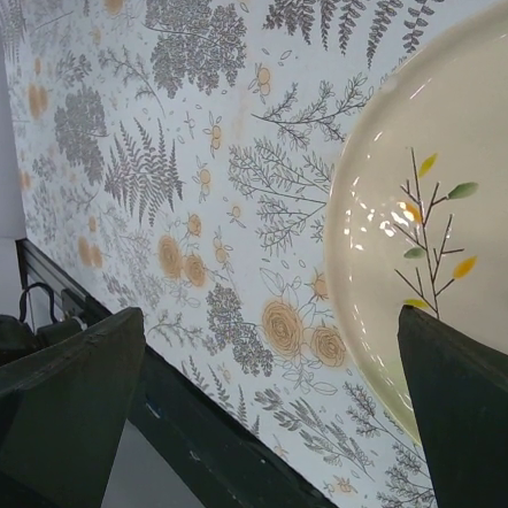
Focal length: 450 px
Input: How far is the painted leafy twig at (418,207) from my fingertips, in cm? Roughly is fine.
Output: Approx. 10 centimeters
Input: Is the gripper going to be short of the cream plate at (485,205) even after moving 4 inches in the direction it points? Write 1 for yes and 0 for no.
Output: 0
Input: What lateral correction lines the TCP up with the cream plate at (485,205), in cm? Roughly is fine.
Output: 9 centimeters to the right
